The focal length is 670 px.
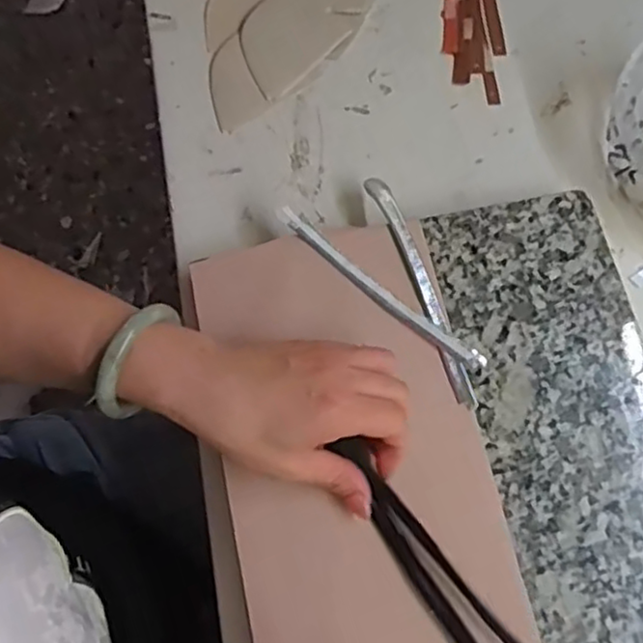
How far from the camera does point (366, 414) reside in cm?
35.7

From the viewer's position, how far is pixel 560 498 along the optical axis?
403 millimetres

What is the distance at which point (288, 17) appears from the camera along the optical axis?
1.753 feet

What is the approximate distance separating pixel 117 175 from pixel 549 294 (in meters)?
1.04

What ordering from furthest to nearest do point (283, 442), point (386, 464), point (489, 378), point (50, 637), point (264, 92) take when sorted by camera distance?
point (264, 92)
point (489, 378)
point (386, 464)
point (283, 442)
point (50, 637)

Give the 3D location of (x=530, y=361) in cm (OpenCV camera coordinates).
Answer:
(13.4, 2.6, 42.8)

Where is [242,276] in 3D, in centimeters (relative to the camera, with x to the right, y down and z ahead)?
(-5.1, -2.9, 43.7)

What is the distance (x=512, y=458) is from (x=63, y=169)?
114.8 cm

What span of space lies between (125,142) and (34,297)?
1032 millimetres

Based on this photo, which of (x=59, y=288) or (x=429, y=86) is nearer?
(x=59, y=288)

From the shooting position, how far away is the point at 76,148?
4.298 feet

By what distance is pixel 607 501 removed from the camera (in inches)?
15.82

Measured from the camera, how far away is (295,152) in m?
0.50

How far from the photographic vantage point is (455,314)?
436 millimetres

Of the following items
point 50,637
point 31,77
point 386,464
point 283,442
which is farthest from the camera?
point 31,77

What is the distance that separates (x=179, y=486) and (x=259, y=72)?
0.33m

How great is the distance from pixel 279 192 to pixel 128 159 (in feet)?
2.98

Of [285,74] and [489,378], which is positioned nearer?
[489,378]

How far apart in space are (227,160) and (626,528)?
36.2cm

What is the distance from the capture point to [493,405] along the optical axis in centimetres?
41.9

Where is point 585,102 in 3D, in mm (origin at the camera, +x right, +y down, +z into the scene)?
(204, -169, 517)

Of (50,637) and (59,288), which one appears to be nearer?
(50,637)

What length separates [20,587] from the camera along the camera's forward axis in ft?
0.86
